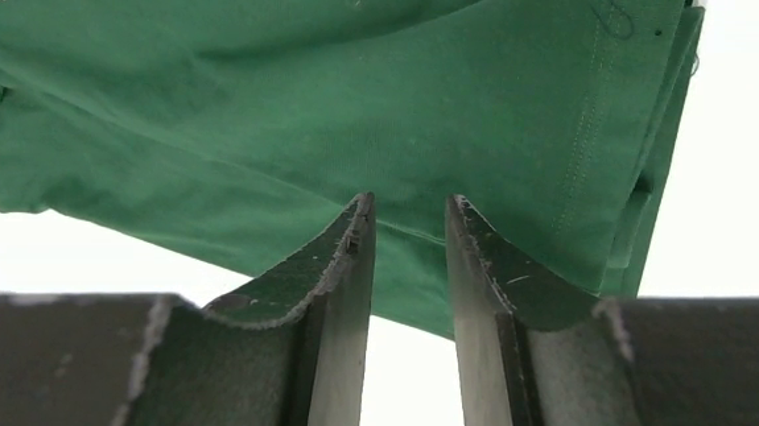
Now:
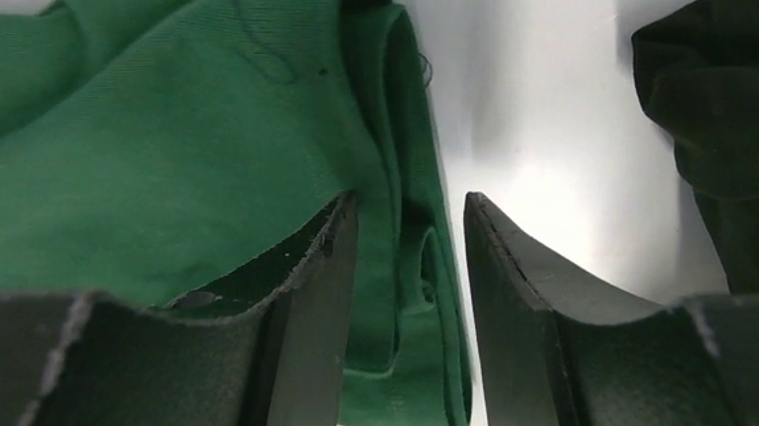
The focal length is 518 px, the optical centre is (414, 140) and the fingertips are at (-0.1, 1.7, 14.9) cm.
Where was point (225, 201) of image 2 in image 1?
[494, 130]
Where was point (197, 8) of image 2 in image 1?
out of view
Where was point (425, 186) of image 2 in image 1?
[657, 161]
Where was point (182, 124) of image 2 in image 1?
[499, 59]
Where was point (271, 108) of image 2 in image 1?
[587, 59]
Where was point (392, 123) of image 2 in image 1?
[672, 92]
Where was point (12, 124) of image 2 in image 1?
[361, 34]
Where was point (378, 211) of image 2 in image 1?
[623, 164]
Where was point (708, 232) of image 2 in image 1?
out of view
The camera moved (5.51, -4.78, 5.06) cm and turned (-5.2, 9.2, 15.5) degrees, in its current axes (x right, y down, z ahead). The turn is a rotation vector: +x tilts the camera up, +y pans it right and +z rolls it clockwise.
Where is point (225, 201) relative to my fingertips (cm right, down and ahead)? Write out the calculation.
Same point in image 1: (494, 130)
Lens distortion: small
With the camera's turn undone = (494, 130) rotated by (5.2, -9.2, -15.5) degrees = (400, 74)
Shift in x = 400 - 225 = 175 px
Pixels from centre = 400 - 414 = -14 px
Depth = (focal length · move right - pixels from centre · move ahead) / shift = (518 · 5.51 - (-14) · 5.06) / 175 = (2854.18 - (-70.84)) / 175 = 2925.02 / 175 = 16.7 cm
Right of the camera = (x - centre x) · depth / focal length = (225 - 414) · 16.7 / 518 = -6.1 cm
Down from the camera = (y - centre y) · depth / focal length = (201 - 140) · 16.7 / 518 = 2.0 cm
From the fingertips = (right, down, depth) - fingertips = (-6.1, 2.0, 16.7) - (-0.1, 1.7, 14.9) = (-6.0, 0.3, 1.8) cm
Is that point where the fingertips would close? no
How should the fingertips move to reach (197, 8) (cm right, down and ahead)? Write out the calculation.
Same point in image 1: out of view, so can't triangulate
Depth ≈ 13.0 cm
Right of the camera = (x - centre x) · depth / focal length = (197 - 414) · 13.0 / 518 = -5.4 cm
Down from the camera = (y - centre y) · depth / focal length = (8 - 140) · 13.0 / 518 = -3.3 cm
From the fingertips = (right, down, depth) - fingertips = (-5.4, -3.3, 13.0) - (-0.1, 1.7, 14.9) = (-5.3, -5.0, -1.9) cm
Is that point where the fingertips would close? no
